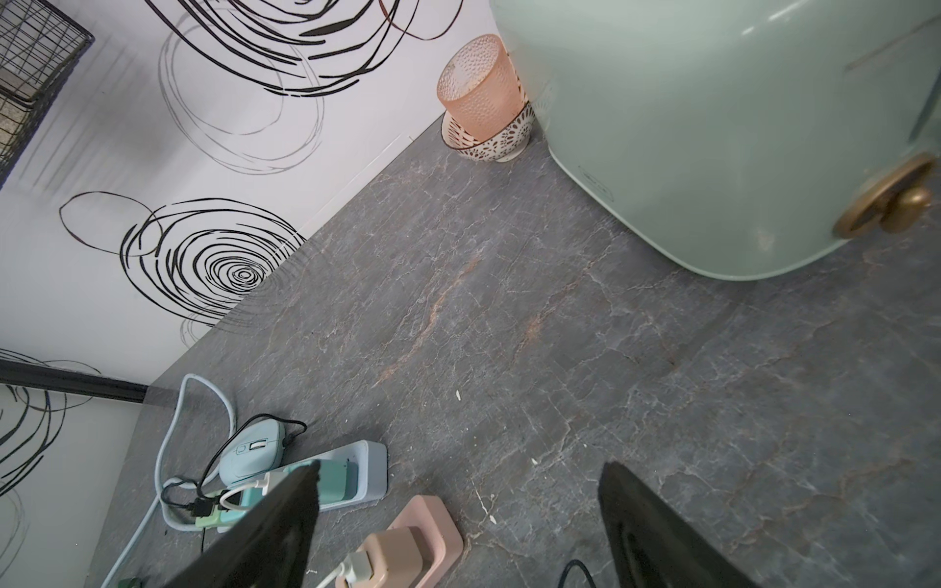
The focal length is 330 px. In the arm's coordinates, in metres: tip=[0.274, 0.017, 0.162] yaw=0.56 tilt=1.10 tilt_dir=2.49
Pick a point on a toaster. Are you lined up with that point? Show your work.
Toaster: at (714, 128)
Going straight down, the gripper lands at: (602, 491)
Offset right in the picture ≈ 0.094 m
Offset up in the picture ≈ 0.111 m
Picture right, in the arm's axes = (cos(yaw), sin(yaw)) = (cos(0.56), sin(0.56)) = (0.847, 0.531)
Picture up, in the arm's axes = (-sin(yaw), cos(yaw)) = (-0.531, 0.847)
Move = offset right * picture right + offset up * picture up = 0.094 * (0.847, 0.531) + 0.111 * (-0.531, 0.847) = (0.021, 0.144) m
Target = tip + move = (0.274, 0.017) + (0.021, 0.144) = (0.295, 0.161) m
Distance to move = sqrt(0.021^2 + 0.144^2) = 0.146 m
Lined up (within 0.02 m)? 0.146 >= 0.02, so no
